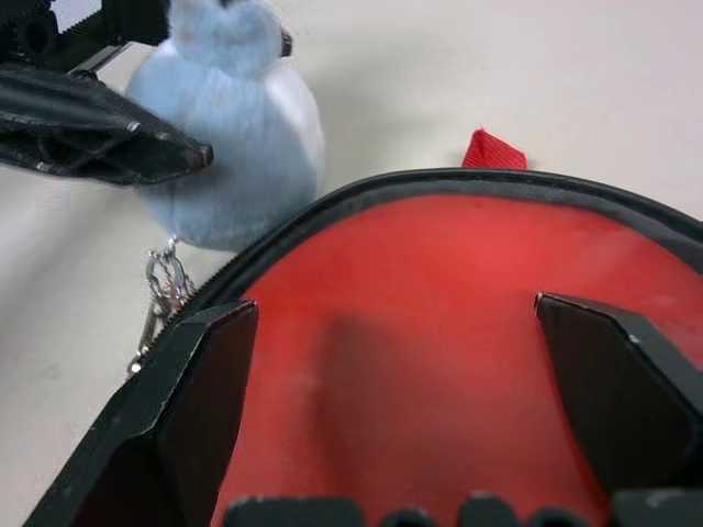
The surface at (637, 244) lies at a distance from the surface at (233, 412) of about 11.2 centimeters.
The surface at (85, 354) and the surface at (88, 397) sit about 2.1 centimeters from each other.
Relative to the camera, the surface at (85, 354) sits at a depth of 16.2 centimeters.
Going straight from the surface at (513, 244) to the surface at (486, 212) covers 1.4 centimeters.
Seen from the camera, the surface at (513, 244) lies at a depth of 11.9 centimeters.
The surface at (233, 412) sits 8.1 centimeters from the camera.
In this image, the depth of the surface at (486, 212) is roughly 12.7 centimeters.
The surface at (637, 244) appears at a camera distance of 11.6 centimeters.
